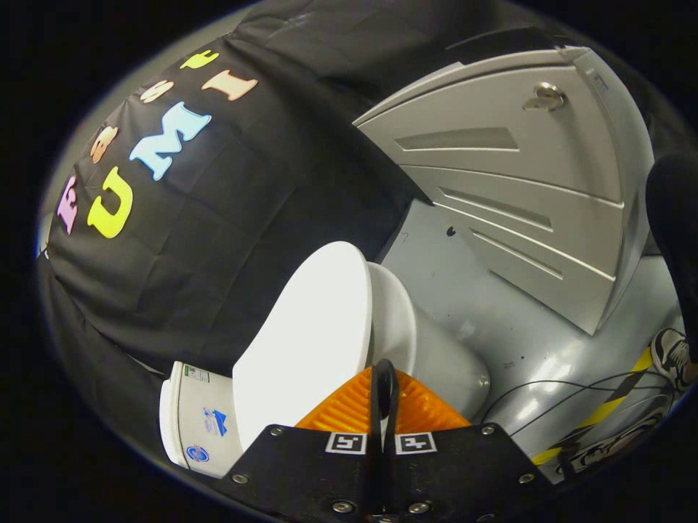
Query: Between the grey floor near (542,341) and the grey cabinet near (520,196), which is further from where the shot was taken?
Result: the grey floor
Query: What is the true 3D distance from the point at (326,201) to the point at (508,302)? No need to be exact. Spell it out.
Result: eighty-two centimetres
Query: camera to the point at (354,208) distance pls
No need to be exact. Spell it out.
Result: one hundred five centimetres
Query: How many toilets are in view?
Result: There is one toilet in view.
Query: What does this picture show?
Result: A wrist or hand-held camera with orange gripper fingers looks down at a white toilet beside a grey cabinet, with black fabric and colourful letters behind them.
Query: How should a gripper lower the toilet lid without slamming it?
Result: Hold the lid by its edge and guide it down slowly until it rests on the bowl.
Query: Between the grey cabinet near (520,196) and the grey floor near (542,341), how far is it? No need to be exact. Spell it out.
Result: forty-two centimetres
